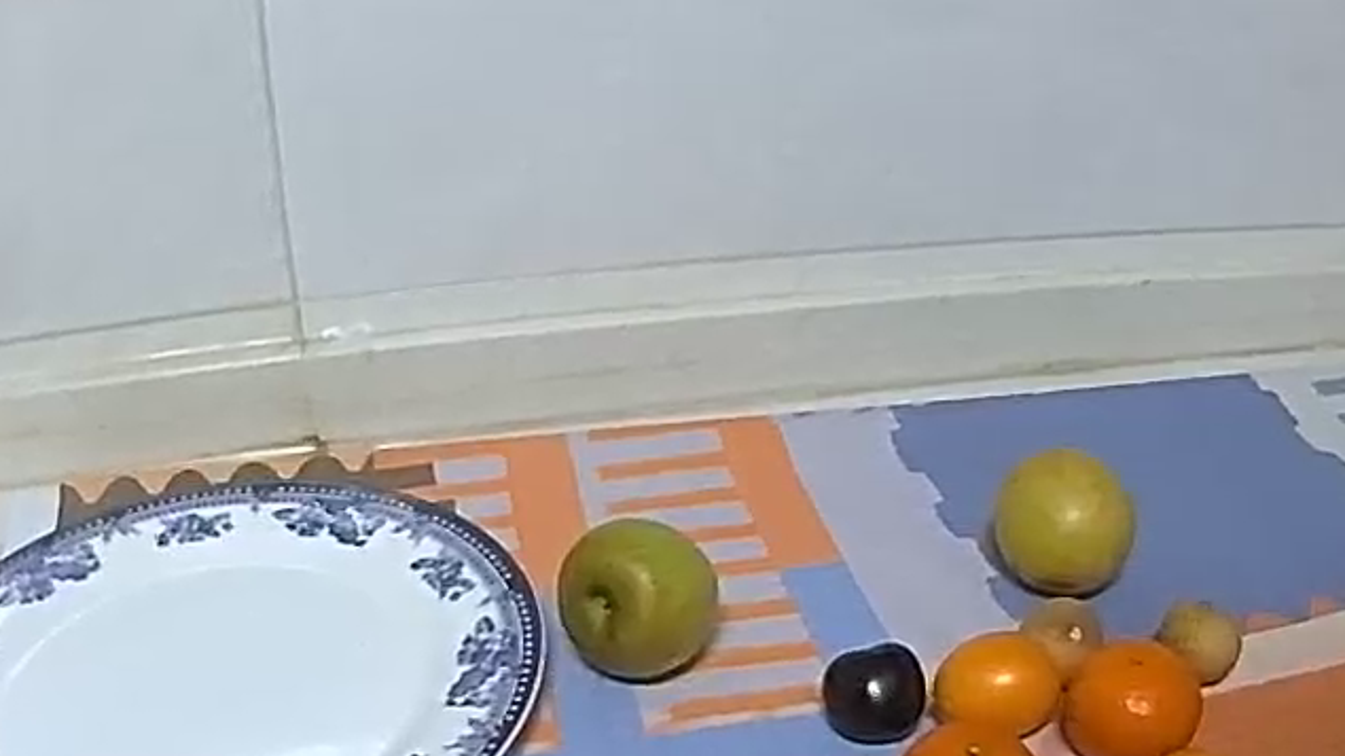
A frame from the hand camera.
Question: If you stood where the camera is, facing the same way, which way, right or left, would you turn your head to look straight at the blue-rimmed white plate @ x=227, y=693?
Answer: left

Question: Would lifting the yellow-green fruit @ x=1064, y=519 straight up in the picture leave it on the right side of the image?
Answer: yes

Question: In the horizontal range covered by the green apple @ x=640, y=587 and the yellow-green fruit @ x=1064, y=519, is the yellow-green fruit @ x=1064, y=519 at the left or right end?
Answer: right

